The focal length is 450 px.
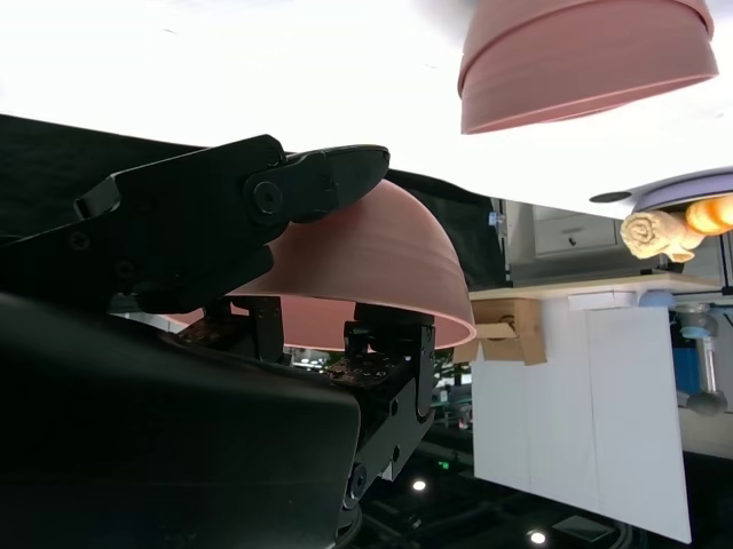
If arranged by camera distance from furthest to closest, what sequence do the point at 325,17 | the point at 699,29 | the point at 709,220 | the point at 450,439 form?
the point at 450,439 → the point at 709,220 → the point at 325,17 → the point at 699,29

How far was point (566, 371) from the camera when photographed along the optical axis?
1992 mm

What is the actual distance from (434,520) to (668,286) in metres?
2.832

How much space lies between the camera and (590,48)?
0.580ft

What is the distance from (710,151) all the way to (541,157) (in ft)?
0.587

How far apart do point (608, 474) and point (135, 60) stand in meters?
2.117

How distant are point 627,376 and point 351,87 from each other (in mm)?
1846

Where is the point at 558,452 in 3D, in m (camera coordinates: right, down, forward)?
(0.845, 0.785, 2.005)

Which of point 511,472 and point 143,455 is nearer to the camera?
point 143,455

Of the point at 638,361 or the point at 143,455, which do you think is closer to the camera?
the point at 143,455

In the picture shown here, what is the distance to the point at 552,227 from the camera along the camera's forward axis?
5.809ft

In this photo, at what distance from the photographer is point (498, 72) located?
0.199 m

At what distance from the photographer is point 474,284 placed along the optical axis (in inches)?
41.02

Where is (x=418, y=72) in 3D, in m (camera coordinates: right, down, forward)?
(0.039, -0.162, 0.356)

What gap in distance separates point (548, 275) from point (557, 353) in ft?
1.503

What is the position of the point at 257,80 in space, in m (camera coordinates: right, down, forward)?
(-0.089, -0.156, 0.355)

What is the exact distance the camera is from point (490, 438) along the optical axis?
7.565 ft

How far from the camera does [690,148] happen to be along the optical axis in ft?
1.605

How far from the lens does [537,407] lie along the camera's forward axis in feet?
6.886

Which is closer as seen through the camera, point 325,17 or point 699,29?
point 699,29

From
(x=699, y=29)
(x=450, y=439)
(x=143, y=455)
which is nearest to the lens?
(x=143, y=455)

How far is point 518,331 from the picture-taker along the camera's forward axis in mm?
1984

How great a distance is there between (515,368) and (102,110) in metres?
2.133
